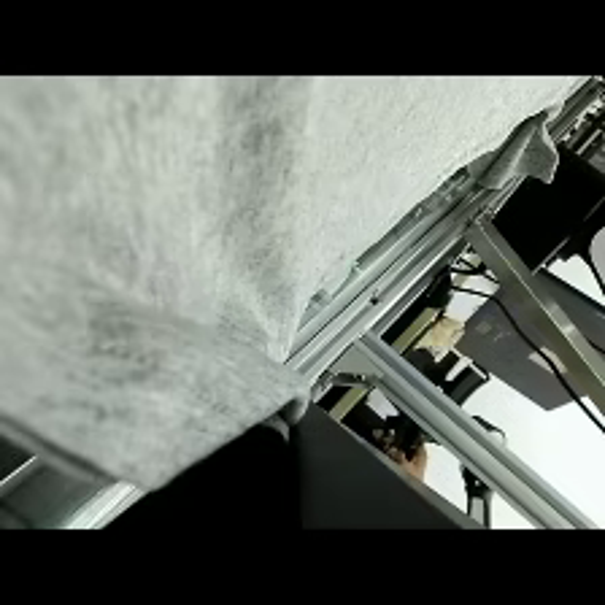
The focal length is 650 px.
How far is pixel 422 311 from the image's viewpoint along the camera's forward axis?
880 millimetres

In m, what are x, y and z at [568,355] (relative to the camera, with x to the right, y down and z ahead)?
(0.216, 0.032, 0.490)

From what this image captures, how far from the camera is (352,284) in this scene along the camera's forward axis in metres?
0.448

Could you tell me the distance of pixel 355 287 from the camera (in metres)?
0.450

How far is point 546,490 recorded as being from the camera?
410 millimetres

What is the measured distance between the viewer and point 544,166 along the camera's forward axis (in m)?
0.496

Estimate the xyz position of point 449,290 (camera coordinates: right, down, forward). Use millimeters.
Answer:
(189, -26, 732)

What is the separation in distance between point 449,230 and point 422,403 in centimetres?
16.1

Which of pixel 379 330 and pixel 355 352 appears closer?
pixel 355 352

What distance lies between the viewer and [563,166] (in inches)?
25.65

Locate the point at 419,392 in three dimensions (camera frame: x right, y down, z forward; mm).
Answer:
(92, 53, 432)

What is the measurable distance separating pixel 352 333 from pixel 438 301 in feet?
1.133

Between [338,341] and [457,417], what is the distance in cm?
9.2

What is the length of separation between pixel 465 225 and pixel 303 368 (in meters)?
0.216

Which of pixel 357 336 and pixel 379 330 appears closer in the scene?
pixel 357 336

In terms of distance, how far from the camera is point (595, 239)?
0.639 m

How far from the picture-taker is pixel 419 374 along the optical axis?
437 mm

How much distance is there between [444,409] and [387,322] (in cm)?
20.7

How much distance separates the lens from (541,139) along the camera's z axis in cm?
46.8

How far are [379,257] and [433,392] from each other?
0.343ft

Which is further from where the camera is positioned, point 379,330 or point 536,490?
point 379,330
